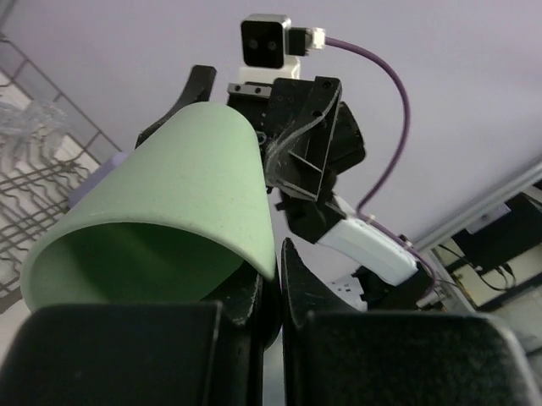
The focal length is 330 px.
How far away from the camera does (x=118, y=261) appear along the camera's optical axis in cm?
13.7

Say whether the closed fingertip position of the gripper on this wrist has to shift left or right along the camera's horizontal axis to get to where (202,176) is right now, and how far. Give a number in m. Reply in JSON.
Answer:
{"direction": "left", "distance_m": 0.023}

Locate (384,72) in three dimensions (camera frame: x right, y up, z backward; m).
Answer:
(0.218, 0.266, -0.663)

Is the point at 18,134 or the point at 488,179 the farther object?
the point at 488,179

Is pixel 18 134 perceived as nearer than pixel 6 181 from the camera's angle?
Yes

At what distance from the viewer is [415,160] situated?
0.730 meters

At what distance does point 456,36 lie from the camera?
2.065 feet

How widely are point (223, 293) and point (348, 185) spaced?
0.703 metres

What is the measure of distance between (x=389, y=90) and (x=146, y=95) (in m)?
0.530

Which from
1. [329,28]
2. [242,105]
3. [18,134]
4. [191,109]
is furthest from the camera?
[329,28]

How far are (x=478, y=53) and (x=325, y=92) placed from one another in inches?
21.97

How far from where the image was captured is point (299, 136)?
23.7 centimetres

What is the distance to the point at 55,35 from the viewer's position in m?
0.711

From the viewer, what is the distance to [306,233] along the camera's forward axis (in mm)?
408

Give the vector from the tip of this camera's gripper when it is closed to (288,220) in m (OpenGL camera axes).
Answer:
(0.017, 0.000, -0.244)

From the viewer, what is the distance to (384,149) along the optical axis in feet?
2.373

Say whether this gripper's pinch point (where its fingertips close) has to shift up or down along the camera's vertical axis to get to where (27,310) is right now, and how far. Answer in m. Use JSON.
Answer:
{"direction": "down", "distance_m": 0.125}

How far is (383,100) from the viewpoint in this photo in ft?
2.244

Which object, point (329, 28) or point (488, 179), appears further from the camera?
point (488, 179)

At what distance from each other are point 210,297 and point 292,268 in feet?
0.099

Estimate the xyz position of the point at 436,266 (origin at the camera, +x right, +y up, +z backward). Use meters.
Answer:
(0.457, -0.175, -0.938)

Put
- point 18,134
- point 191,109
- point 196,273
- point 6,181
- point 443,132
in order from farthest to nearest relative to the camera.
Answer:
1. point 443,132
2. point 6,181
3. point 18,134
4. point 191,109
5. point 196,273

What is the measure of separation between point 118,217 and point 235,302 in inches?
1.51

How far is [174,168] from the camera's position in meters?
0.111

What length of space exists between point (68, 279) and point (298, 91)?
0.225 m

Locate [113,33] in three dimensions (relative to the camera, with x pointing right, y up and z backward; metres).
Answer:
(-0.345, 0.365, -0.698)

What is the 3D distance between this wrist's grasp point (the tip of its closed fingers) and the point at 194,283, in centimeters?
3.9
